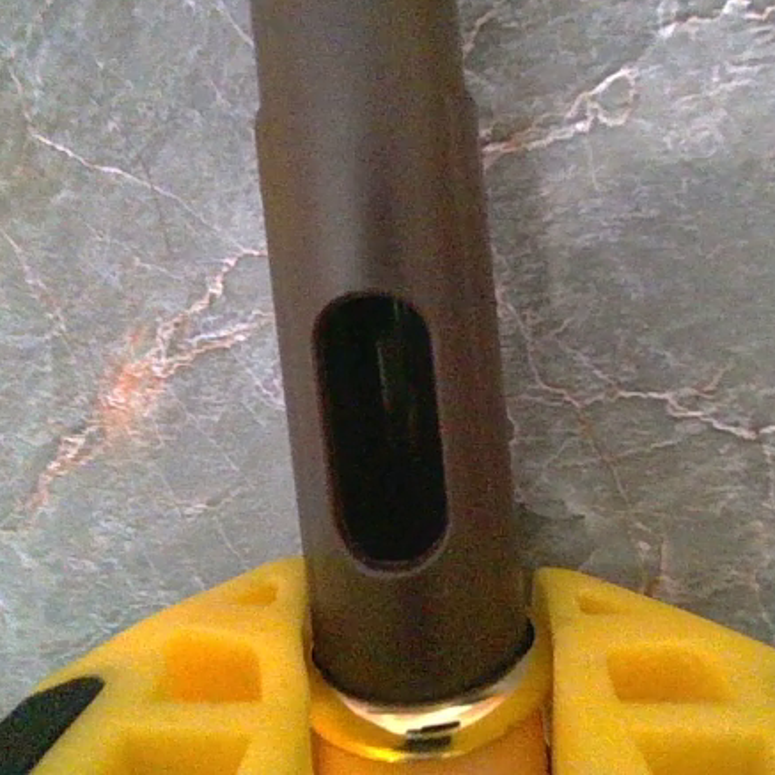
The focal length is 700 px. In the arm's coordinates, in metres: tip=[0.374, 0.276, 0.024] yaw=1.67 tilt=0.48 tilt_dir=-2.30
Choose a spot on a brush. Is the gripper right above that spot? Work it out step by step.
Brush: pixel (375, 155)
Where the gripper would land: (446, 604)
Offset right in the image ≈ 0.001 m
Offset up in the image ≈ 0.055 m
Image right, in the arm's axes = (cos(yaw), sin(yaw)) = (cos(1.67), sin(1.67)) = (-0.099, 0.995)
Image up, in the arm's axes = (-sin(yaw), cos(yaw)) = (-0.995, -0.099)
Move = offset right × image right + offset up × image up = 0.001 × (-0.099, 0.995) + 0.055 × (-0.995, -0.099) = (-0.055, -0.004) m
Target = tip + move = (0.374, 0.276) + (-0.055, -0.004) = (0.319, 0.272) m
Length of the move = √((-0.055)² + (-0.004)²) = 0.055 m
Lined up (within 0.02 m)? 0.055 ≥ 0.02, so no
